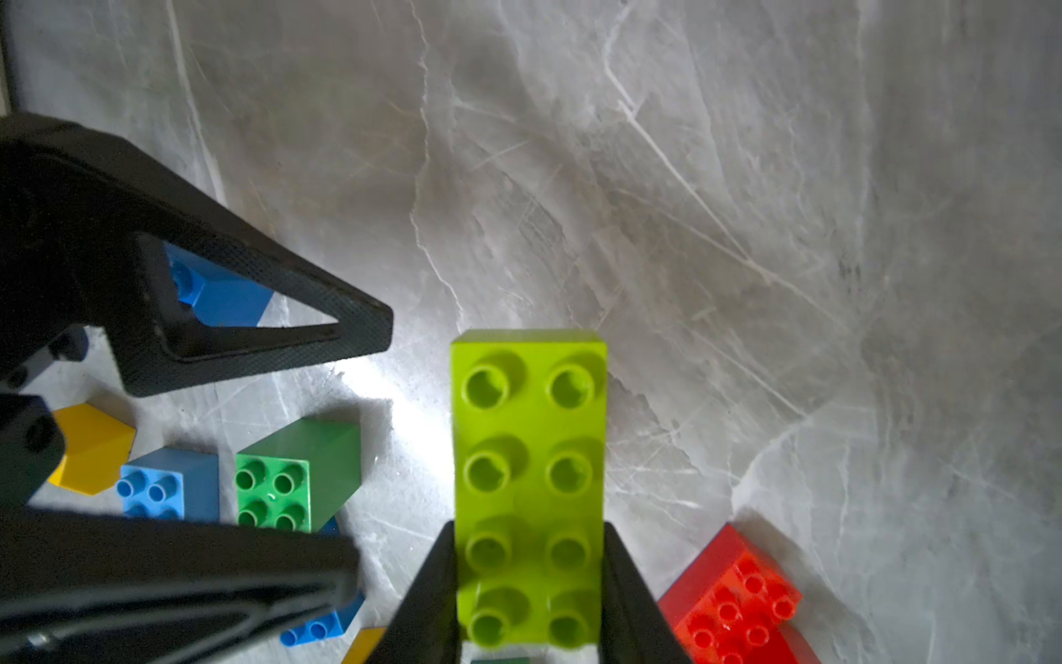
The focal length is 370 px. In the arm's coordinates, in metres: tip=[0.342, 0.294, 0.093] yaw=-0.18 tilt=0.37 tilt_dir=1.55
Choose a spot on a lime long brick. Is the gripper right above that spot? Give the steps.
Lime long brick: at (529, 377)
Spot straight below the gripper: (531, 543)
Gap right in the image ~ 0.000 m
Gap up in the image ~ 0.044 m
Image right, in the arm's axes = (cos(yaw), sin(yaw)) = (cos(-0.18), sin(-0.18)) = (0.984, -0.179)
Image up, in the arm's axes = (-sin(yaw), cos(yaw)) = (0.179, 0.984)
Move = gap right * image right + gap up * image up = 0.000 * (0.984, -0.179) + 0.044 * (0.179, 0.984) = (0.008, 0.043) m
New position = tip + move = (0.342, 0.294) + (0.008, 0.043) = (0.350, 0.337) m
Length of the move = sqrt(0.008**2 + 0.043**2) = 0.044 m
Lined up (within 0.02 m)? 0.044 >= 0.02, so no
